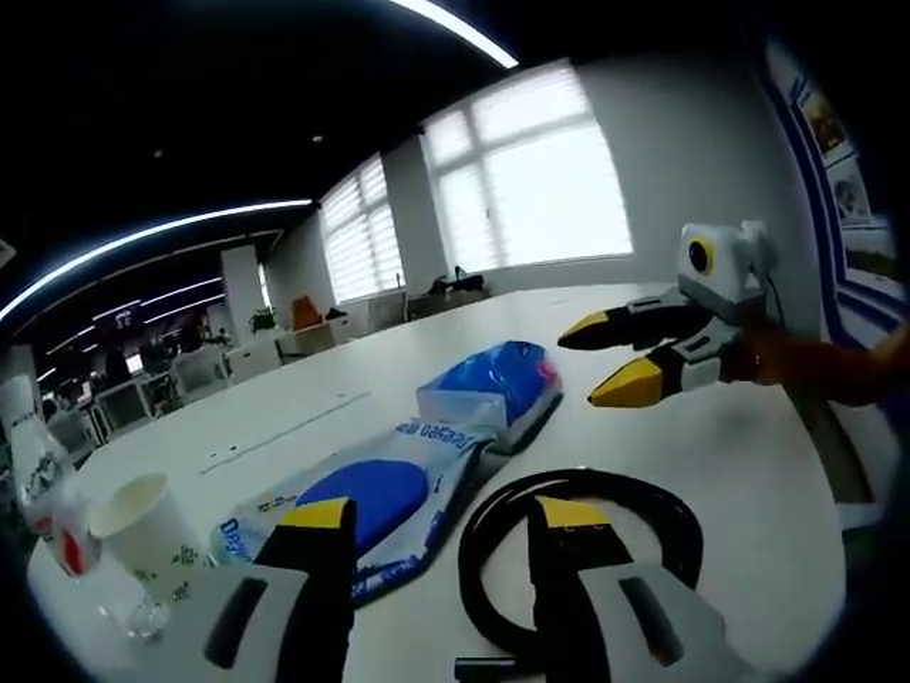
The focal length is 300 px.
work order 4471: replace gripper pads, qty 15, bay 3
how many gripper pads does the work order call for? it calls for 15 gripper pads.
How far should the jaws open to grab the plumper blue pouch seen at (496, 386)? about 9.0 cm
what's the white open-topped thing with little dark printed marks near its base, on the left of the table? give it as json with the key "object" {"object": "cup"}
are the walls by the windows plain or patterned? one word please plain
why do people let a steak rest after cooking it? resting helps the meat hold onto its juices when you cut it.
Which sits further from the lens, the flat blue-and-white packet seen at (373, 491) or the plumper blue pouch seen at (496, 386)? the plumper blue pouch
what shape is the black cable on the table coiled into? it's coiled into a round loop.
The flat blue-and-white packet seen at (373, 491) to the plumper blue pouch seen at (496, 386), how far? about 12.9 cm
